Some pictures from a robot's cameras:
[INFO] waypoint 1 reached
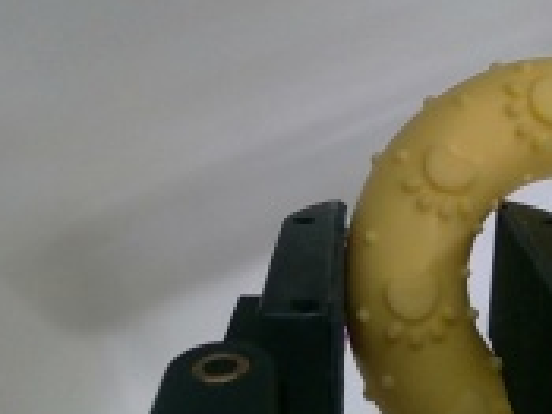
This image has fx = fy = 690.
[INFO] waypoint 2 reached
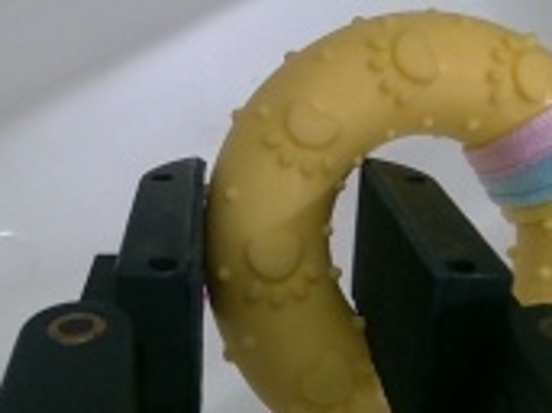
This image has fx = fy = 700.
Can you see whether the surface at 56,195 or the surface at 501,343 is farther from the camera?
The surface at 56,195.
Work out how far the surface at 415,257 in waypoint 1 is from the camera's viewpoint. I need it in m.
0.083 metres.
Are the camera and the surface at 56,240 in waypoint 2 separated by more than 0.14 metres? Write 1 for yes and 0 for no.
1
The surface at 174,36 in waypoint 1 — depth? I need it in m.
0.185 metres.
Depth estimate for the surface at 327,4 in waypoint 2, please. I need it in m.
0.251 metres.
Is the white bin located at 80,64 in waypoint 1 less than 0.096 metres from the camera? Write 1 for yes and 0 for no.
0
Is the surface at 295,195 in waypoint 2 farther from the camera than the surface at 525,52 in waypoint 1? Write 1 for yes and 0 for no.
0
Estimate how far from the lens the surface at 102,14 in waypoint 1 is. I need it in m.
0.166 metres.
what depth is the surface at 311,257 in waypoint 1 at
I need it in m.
0.084 metres.
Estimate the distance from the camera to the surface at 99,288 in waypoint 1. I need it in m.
0.251 metres.
